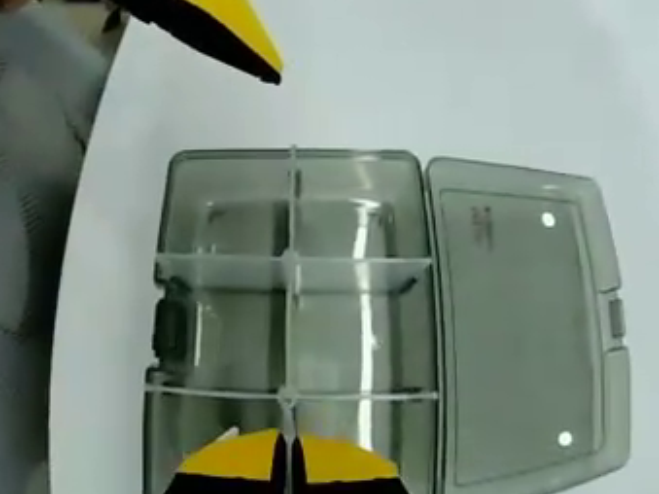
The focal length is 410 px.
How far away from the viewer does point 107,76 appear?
263mm

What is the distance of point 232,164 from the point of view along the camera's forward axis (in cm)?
18.4

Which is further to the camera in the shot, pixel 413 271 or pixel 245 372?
pixel 245 372

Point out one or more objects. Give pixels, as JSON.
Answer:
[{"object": "clear divider", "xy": [288, 360]}]

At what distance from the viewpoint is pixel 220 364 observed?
0.193 m

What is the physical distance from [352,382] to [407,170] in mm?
105

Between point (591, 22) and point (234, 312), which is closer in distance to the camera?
point (234, 312)

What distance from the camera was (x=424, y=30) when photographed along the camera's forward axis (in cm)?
27.8

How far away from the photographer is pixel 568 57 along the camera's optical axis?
28.4 centimetres

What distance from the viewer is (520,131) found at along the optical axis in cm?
25.1

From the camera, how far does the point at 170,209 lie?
171mm

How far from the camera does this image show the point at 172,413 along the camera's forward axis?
0.544 feet

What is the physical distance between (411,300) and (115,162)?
0.192m

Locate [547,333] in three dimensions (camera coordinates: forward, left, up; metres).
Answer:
(0.182, -0.110, -0.042)

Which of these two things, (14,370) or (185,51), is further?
(185,51)

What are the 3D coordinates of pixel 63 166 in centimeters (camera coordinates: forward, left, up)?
(25.1, 19.3, 6.0)

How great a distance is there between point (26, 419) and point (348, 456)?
0.740ft

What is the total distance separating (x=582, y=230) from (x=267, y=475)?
8.11 inches
